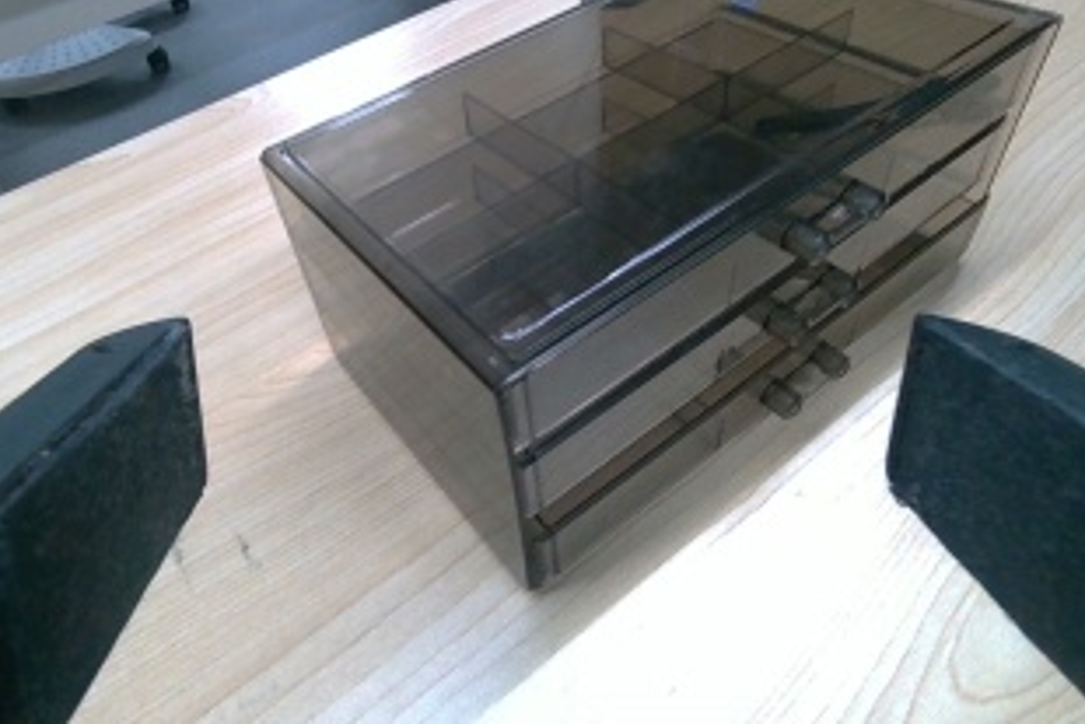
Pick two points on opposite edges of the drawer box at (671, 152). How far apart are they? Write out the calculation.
Real size ≈ 16.9 cm
Edges: (575, 12), (829, 381)
Size in the image = √((829 - 575)² + (381 - 12)²) = 448 px
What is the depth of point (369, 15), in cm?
184.9
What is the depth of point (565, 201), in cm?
21.4
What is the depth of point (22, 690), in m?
0.061
